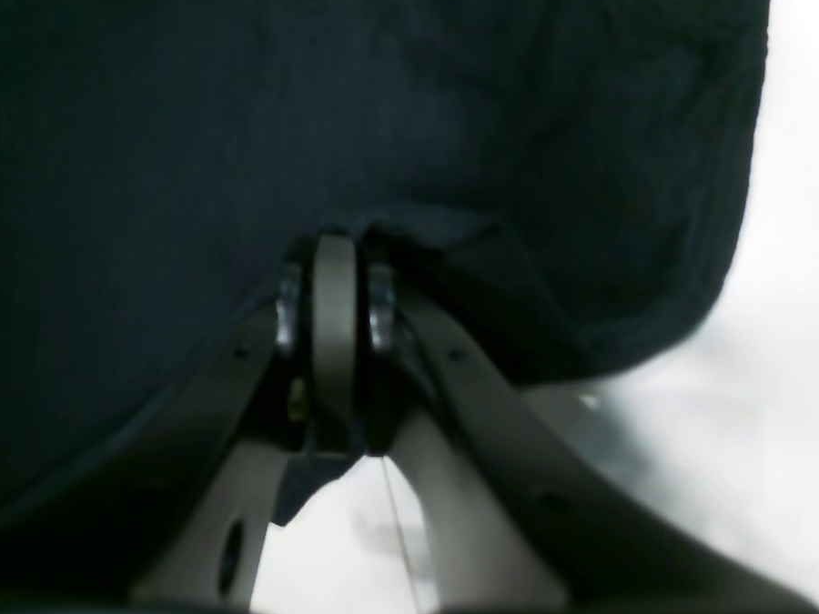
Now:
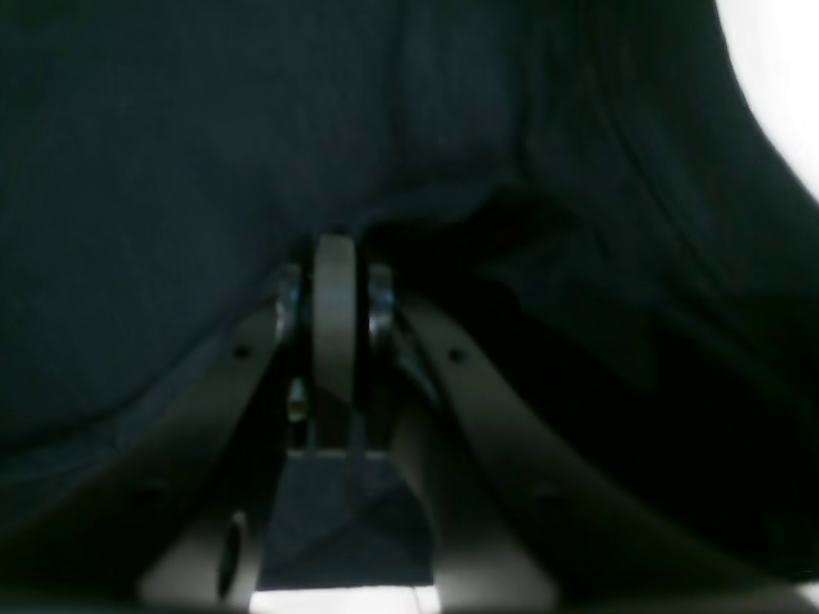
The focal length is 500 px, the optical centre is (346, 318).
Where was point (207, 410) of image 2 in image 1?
on the gripper
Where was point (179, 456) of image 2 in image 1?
on the gripper
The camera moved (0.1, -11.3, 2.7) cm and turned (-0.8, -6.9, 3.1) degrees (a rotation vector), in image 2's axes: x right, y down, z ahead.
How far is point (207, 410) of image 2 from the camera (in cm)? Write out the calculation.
In image 1: it moves with the camera, so can't triangulate
Depth by eye ≈ 7.2 cm
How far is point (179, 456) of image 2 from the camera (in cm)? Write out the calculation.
In image 1: it moves with the camera, so can't triangulate
Depth by eye ≈ 6.3 cm
